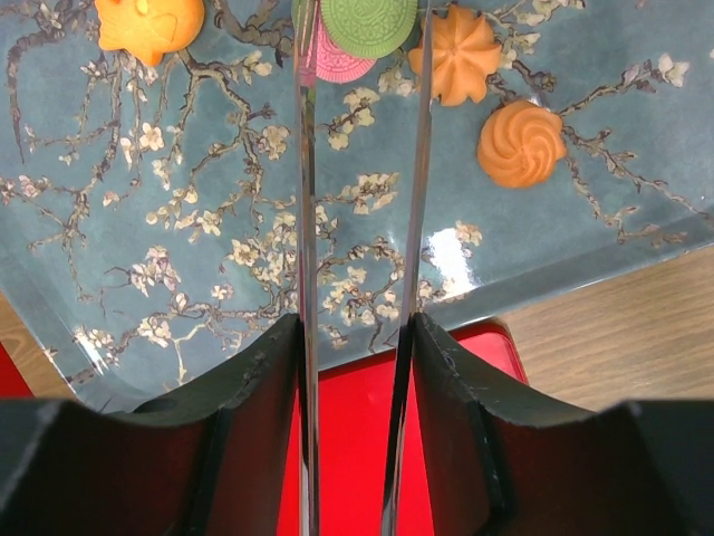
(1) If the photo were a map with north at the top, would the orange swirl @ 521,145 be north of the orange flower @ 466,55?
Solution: no
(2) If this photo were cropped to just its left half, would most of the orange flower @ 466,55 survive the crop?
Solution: no
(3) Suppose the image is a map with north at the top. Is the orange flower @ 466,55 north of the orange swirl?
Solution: yes
